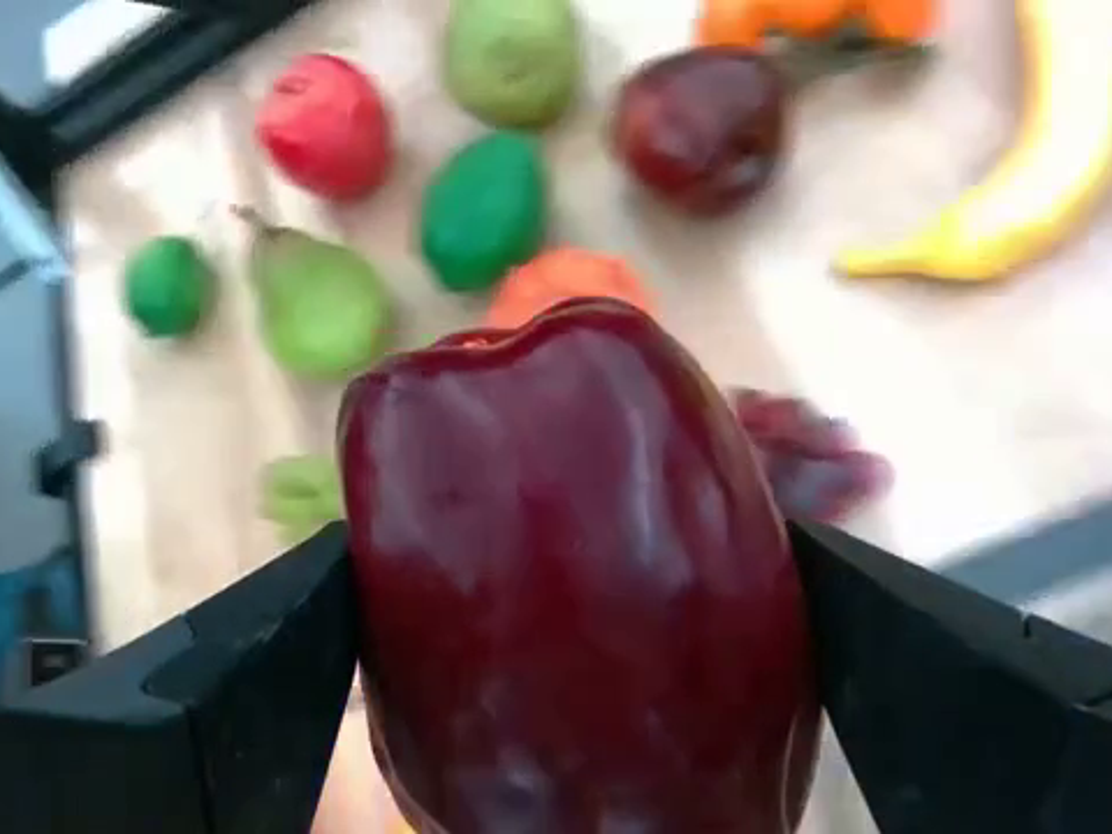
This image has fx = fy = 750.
Is the dark red fruit at <698, 114> slimmer than 10 cm? Return a boolean. -> true
Which is it for the darker red fruit at <584, 649> to reach the dark red fruit at <698, 114>: farther from the camera, or closer to it? -> farther
Moving the dark red fruit at <698, 114> toward the darker red fruit at <584, 649>: up or down, as seen in the picture? -> down
